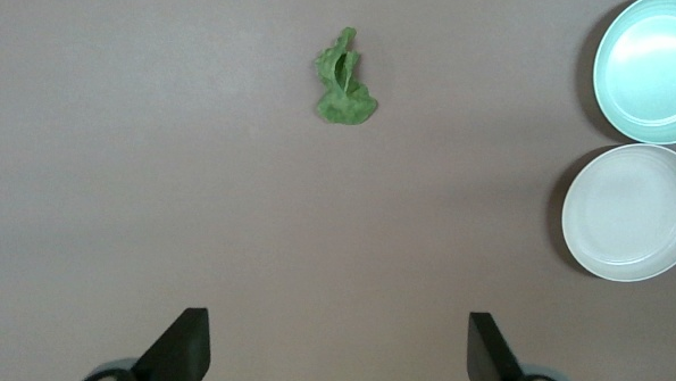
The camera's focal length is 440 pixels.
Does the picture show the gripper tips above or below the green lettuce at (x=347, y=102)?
below
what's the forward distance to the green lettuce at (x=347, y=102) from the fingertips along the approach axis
415 mm
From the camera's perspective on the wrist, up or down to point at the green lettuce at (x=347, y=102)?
up
